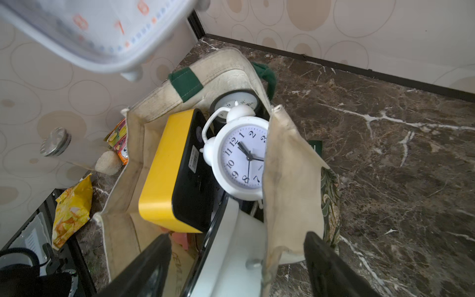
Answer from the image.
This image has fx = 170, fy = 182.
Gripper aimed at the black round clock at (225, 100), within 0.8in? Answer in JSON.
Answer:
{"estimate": false}
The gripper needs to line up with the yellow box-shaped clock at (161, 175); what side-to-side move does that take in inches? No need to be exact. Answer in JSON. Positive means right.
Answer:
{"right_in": -3}
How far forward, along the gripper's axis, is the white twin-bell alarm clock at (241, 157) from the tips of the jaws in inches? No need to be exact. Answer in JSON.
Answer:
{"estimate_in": 4}
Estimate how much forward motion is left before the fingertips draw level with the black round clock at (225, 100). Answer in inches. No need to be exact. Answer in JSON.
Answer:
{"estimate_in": 8}
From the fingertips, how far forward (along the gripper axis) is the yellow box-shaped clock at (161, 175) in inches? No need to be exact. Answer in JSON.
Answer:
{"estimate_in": 3}
